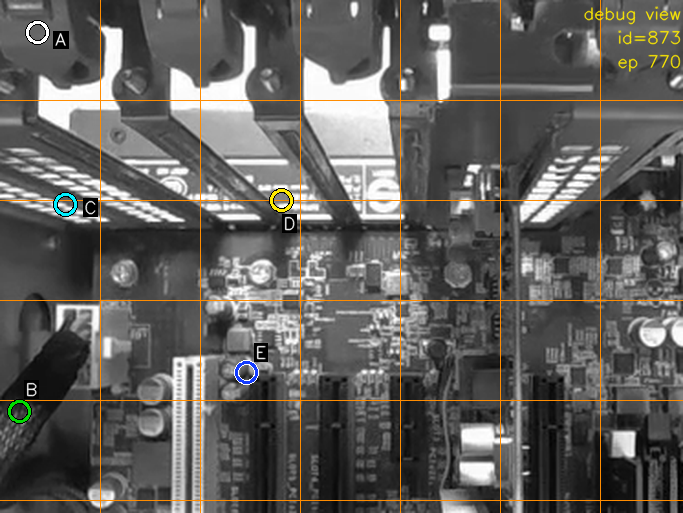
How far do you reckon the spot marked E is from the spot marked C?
68 mm

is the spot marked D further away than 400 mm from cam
No

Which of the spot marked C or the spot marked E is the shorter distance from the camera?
The spot marked C

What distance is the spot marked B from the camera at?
156 mm

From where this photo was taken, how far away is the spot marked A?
103 mm

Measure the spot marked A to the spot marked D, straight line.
94 mm

